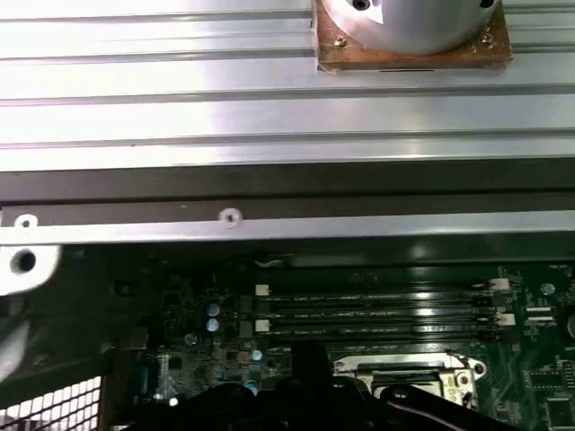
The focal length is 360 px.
| the surface at (410, 354) camera distance | 0.215m |
| proximity winner the surface at (349, 206) vs the surface at (237, 103) | The surface at (349, 206) |
| range to the surface at (18, 417) | 0.126m |
| depth at the surface at (313, 95) | 0.285m |
| which nearer the surface at (132, 390) or the surface at (226, 186) | The surface at (226, 186) |
